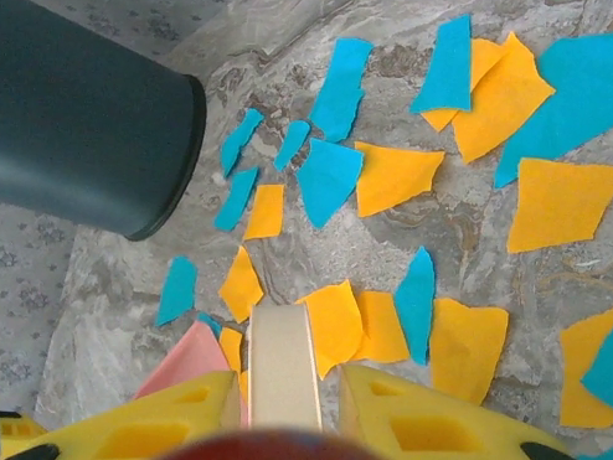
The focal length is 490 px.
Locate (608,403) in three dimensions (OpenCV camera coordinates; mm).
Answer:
(129, 74, 216)

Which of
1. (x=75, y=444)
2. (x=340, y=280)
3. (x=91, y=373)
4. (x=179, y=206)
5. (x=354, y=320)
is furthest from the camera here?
(x=91, y=373)

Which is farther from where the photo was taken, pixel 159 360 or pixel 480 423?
pixel 159 360

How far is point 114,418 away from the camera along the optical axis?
0.07 meters

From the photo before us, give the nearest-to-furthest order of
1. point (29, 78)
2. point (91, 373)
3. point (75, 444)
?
point (75, 444) < point (29, 78) < point (91, 373)

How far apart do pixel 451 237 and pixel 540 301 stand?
0.208 feet

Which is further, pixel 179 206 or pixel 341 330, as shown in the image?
pixel 179 206

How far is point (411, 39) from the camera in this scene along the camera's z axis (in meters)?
0.36

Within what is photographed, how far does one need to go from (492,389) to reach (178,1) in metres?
0.58

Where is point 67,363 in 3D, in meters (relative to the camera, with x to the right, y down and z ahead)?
(-0.347, 0.195, 0.693)

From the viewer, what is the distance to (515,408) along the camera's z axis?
0.805 feet

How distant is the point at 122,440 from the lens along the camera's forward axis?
0.230ft

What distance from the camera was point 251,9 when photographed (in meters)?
0.56

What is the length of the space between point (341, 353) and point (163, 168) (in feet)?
1.05

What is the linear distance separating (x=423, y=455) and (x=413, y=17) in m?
0.36

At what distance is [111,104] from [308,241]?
27.4 cm

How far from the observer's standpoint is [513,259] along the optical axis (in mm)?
264

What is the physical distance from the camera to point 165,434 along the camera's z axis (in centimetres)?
7.3

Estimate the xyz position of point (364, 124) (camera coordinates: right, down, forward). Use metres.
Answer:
(0.044, -0.081, 0.371)

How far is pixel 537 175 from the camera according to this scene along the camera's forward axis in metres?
0.26

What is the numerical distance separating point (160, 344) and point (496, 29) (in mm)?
423

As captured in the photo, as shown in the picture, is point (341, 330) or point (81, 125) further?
point (81, 125)

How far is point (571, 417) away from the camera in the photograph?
0.738 feet
